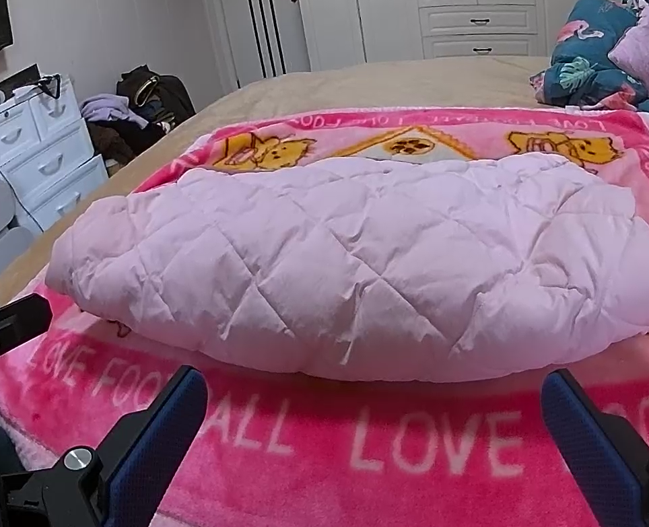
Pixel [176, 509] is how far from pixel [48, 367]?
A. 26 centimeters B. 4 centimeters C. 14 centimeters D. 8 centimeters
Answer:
A.
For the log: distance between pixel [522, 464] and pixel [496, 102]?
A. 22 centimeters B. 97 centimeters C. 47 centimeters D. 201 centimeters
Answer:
B.
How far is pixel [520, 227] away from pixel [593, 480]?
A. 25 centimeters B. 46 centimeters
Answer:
A.
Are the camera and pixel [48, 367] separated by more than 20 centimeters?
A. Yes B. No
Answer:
A.
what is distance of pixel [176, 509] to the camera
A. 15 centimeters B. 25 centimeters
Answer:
B.
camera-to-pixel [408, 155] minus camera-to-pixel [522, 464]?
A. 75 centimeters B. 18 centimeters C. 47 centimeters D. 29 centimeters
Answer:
C.
